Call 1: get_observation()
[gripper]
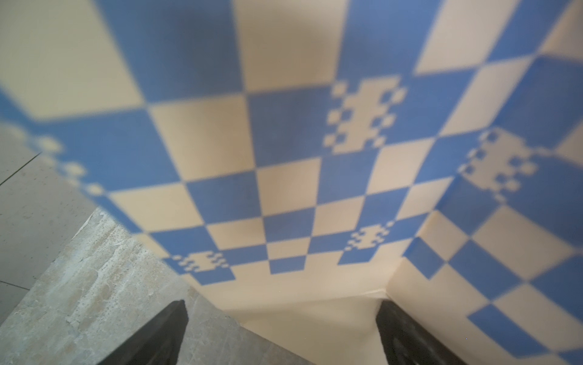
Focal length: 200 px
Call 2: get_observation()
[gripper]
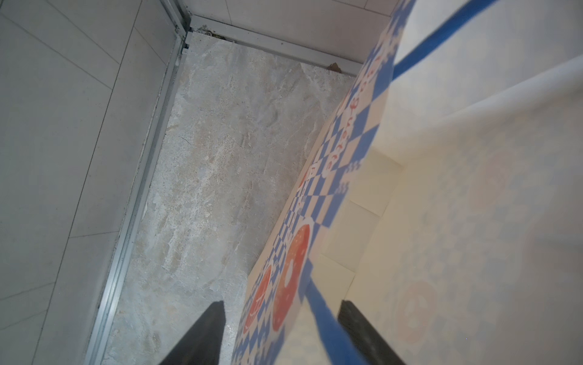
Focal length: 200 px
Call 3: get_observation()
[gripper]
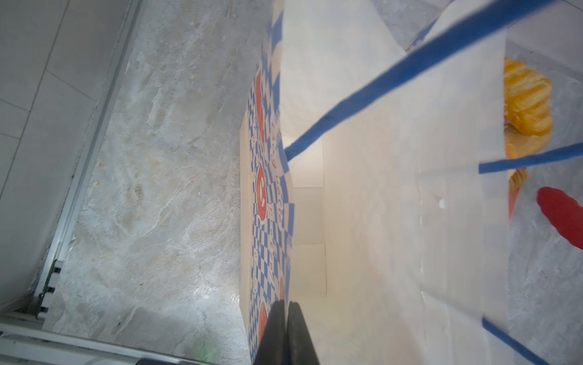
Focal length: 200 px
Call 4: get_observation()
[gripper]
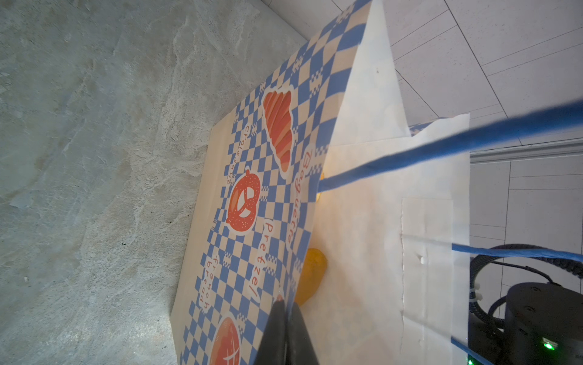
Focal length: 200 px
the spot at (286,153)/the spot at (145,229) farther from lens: The spot at (145,229)
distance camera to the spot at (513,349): 0.215m
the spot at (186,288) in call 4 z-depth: 0.252m
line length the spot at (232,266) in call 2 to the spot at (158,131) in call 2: 0.247m
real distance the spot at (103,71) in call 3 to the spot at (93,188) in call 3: 0.194m
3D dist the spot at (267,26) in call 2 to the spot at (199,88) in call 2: 0.151m
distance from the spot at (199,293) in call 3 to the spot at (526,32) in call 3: 0.811m
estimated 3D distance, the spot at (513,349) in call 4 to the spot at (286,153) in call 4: 0.313m
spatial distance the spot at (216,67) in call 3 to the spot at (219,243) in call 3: 0.282m
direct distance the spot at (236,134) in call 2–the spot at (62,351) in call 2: 0.419m
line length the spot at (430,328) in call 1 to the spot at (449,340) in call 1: 0.006m
